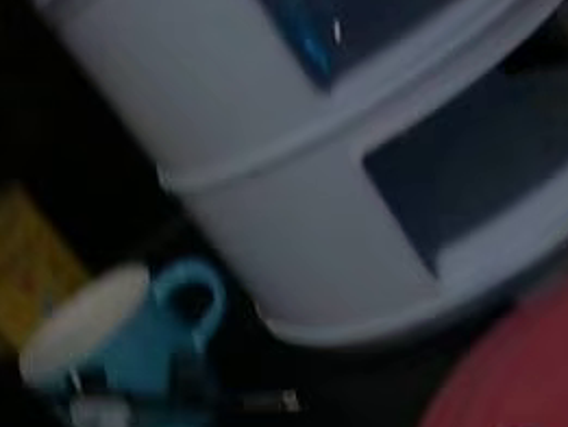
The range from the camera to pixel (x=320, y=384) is 437 mm.
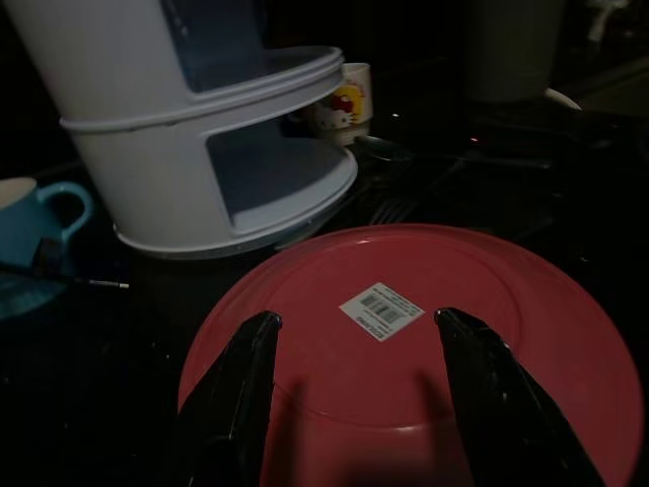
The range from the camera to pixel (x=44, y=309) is 309 mm.
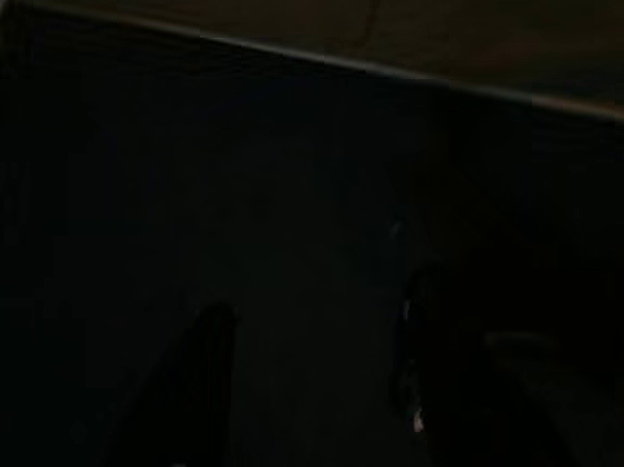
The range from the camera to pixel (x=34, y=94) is 611 mm.
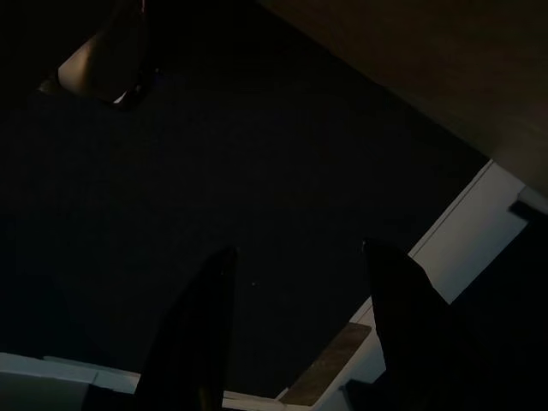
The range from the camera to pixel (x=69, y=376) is 926 mm.
